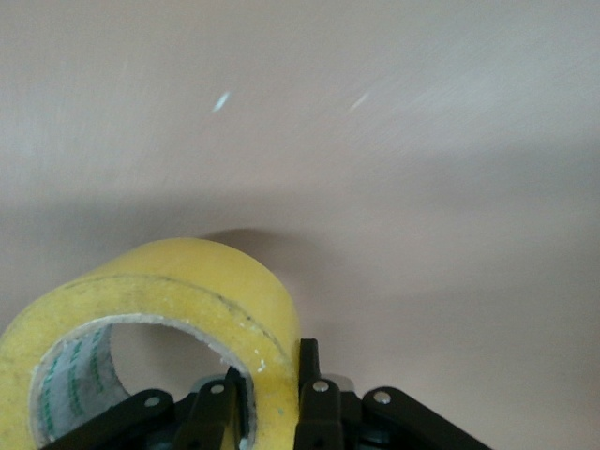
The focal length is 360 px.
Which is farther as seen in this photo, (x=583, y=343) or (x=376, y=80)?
(x=583, y=343)

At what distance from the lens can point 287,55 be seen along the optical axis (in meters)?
0.17

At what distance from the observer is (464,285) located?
0.19 metres

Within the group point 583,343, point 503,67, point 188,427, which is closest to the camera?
point 188,427

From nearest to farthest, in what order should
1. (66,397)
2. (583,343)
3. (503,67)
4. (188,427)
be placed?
1. (188,427)
2. (66,397)
3. (503,67)
4. (583,343)

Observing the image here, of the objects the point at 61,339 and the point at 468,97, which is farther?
the point at 468,97

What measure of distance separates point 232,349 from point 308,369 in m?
0.03

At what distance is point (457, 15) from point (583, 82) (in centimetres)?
7.0

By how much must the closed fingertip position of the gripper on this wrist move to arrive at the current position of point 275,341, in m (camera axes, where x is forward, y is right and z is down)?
(-0.049, 0.002, -0.023)

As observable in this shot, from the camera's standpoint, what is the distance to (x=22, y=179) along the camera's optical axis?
18.3 cm

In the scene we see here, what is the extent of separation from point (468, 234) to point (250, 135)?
123mm

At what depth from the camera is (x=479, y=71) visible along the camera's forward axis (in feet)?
0.57

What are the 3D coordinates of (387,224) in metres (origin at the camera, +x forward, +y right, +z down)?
(0.188, 0.044, -0.001)

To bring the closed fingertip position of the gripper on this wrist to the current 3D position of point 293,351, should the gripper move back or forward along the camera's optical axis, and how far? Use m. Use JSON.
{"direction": "back", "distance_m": 0.036}

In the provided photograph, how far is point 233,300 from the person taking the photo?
11.2 centimetres

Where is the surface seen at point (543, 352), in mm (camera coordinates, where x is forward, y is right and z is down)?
(200, 135, 70)

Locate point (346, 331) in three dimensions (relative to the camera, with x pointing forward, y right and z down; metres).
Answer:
(0.198, 0.024, 0.057)

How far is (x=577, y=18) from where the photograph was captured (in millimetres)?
171

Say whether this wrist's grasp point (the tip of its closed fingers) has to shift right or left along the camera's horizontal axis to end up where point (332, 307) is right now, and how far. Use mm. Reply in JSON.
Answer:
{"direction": "right", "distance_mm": 27}

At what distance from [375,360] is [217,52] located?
0.18 meters

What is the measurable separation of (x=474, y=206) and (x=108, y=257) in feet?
0.64

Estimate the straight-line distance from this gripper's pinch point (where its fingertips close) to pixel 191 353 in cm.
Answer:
6.3

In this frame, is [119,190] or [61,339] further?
[119,190]

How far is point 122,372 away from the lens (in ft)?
0.66

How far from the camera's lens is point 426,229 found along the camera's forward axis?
189 mm

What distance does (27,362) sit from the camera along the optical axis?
0.11m

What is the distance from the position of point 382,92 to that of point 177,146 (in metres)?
0.10
